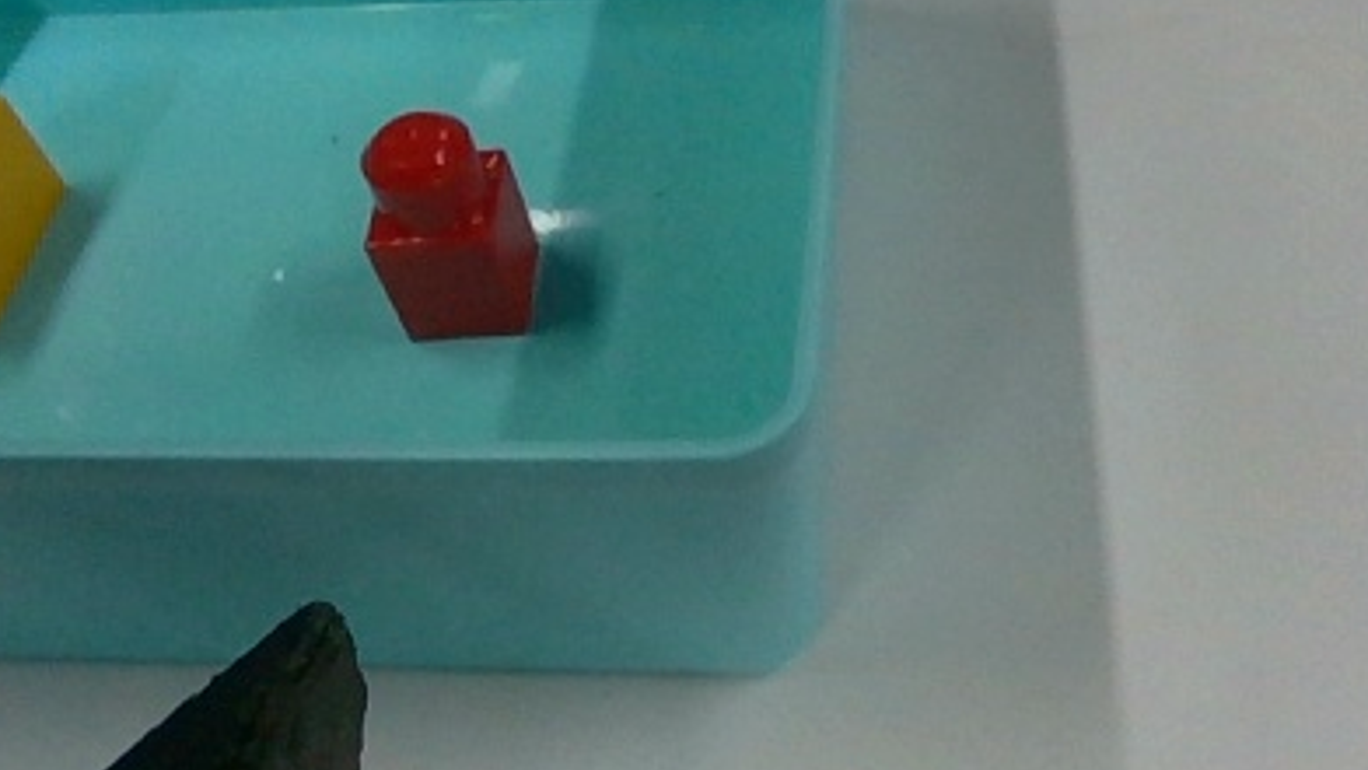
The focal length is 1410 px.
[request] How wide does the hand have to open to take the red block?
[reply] 3.7 centimetres
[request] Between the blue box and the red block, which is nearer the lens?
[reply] The blue box
